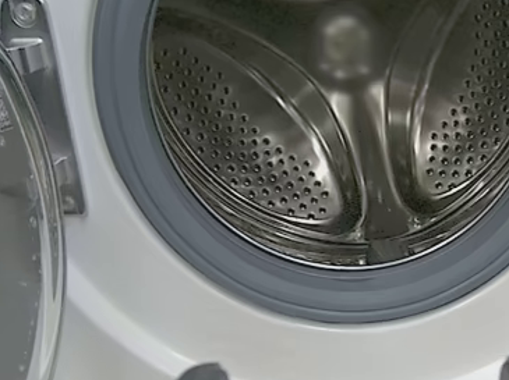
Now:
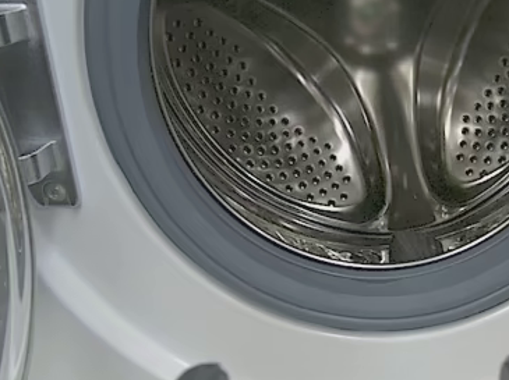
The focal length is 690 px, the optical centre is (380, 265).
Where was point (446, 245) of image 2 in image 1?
[417, 250]
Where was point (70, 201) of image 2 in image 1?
[78, 210]
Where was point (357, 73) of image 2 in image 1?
[332, 95]
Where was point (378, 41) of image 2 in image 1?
[351, 66]
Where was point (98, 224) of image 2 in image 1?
[103, 232]
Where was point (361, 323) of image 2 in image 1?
[341, 317]
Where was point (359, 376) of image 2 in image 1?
[339, 365]
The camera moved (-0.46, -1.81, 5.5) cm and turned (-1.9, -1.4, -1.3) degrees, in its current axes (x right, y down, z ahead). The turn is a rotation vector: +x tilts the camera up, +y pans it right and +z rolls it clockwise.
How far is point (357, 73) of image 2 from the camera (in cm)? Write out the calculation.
Match in image 1: (332, 95)
Lens distortion: small
Without the rotation = (332, 95) rotated by (1.9, 1.4, 1.3) degrees = (353, 70)
Disparity in x = 353 − 357 = -4 px, too small to triangulate
Estimated depth ≈ 68.3 cm
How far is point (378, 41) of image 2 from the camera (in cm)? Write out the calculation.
Match in image 1: (351, 66)
Lens distortion: small
Without the rotation = (351, 66) rotated by (1.9, 1.4, 1.3) degrees = (372, 41)
Disparity in x = 372 − 378 = -6 px, too small to triangulate
Estimated depth ≈ 66.8 cm
